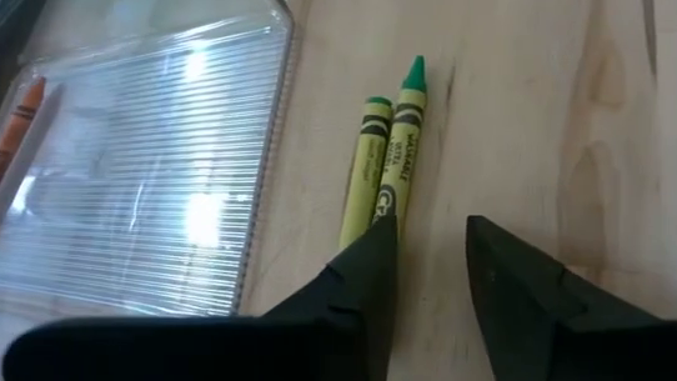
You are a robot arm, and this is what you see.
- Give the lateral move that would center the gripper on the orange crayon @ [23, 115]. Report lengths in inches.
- 8.8 in to the left.
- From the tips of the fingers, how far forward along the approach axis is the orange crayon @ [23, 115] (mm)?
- ~126 mm.
